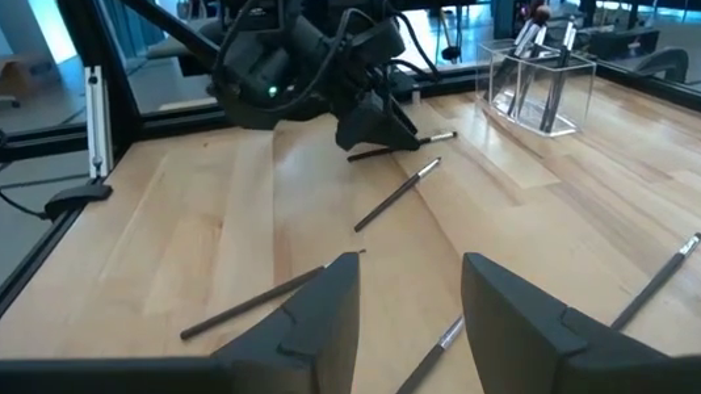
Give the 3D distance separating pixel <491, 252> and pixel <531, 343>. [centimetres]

26.1

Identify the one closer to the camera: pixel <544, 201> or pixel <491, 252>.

pixel <491, 252>

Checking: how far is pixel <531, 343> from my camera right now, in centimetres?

6.8

